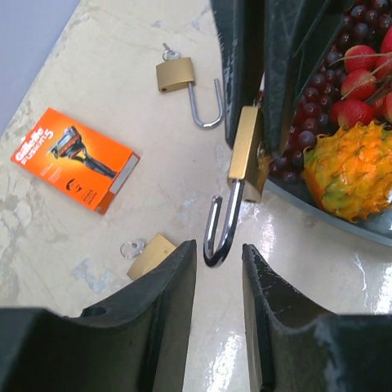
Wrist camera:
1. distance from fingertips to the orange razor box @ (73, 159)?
39.0 cm
